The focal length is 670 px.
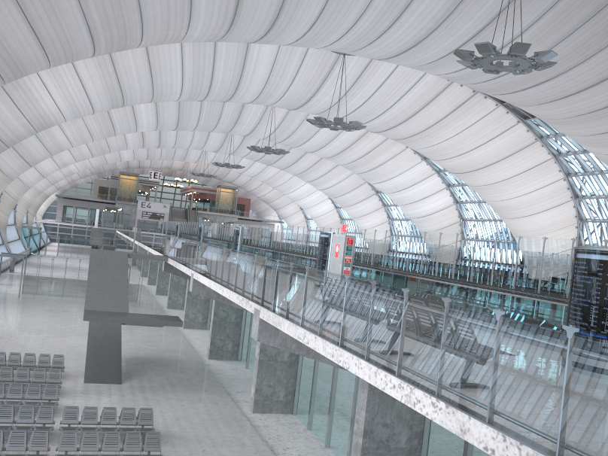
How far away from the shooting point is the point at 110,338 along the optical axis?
29.8 metres

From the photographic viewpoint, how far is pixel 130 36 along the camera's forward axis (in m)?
29.9

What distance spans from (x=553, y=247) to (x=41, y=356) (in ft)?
67.2

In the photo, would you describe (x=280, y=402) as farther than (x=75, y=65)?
No

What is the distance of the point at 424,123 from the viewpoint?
51.7 meters

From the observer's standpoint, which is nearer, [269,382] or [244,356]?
[269,382]

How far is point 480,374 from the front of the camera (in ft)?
20.6

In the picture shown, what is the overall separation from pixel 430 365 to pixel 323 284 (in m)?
3.78

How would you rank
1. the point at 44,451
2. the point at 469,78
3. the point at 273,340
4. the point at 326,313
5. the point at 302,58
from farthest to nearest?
1. the point at 302,58
2. the point at 469,78
3. the point at 44,451
4. the point at 273,340
5. the point at 326,313

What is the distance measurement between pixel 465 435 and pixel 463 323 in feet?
3.54

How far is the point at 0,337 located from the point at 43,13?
1653 cm

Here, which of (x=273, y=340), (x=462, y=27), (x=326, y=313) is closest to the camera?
(x=326, y=313)

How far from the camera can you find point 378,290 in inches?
342

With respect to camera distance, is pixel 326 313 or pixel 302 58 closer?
pixel 326 313

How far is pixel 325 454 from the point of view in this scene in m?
20.8

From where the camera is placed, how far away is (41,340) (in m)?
34.0

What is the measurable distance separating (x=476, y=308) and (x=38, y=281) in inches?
1913

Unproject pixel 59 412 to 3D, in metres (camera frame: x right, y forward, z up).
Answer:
(-8.02, 21.93, -6.05)

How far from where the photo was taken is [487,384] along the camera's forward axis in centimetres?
614

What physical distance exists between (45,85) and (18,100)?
1.94 metres

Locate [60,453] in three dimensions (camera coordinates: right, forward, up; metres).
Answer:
(-6.62, 18.20, -6.13)

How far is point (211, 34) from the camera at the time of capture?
32184mm

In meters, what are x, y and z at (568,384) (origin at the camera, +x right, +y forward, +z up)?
(2.06, 5.13, -1.22)
